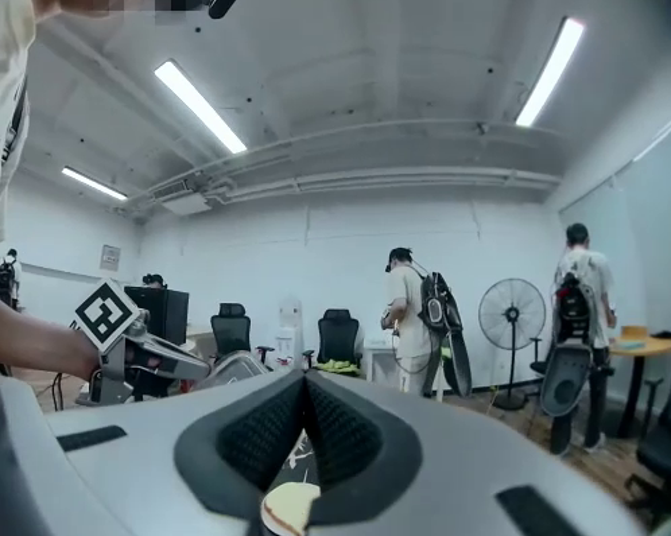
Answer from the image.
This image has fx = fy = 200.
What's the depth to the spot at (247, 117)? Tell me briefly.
Approximately 2.26 m.

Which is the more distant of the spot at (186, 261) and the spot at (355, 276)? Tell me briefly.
Looks like the spot at (186, 261).

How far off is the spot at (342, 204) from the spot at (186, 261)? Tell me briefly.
Roughly 3.00 m.

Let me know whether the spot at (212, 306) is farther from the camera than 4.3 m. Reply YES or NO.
NO.

